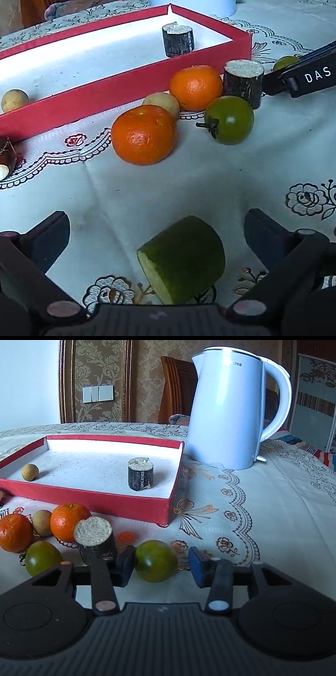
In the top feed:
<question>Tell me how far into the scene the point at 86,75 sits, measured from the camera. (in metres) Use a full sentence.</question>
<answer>The range from the camera to the point at 86,75 is 0.337 m.</answer>
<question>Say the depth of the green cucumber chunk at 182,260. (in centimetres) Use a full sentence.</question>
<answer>The distance from the camera to the green cucumber chunk at 182,260 is 12.8 cm.</answer>
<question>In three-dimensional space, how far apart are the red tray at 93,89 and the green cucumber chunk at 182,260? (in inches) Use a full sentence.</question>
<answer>A straight line from the red tray at 93,89 to the green cucumber chunk at 182,260 would be 6.9 in long.</answer>
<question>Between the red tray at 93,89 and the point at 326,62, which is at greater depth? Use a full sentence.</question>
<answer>Of the red tray at 93,89 and the point at 326,62, the one with the larger depth is the red tray at 93,89.</answer>
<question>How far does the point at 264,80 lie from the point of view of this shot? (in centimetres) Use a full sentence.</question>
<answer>From the lens, the point at 264,80 is about 24.2 cm away.</answer>
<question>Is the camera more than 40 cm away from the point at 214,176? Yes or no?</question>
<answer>no</answer>
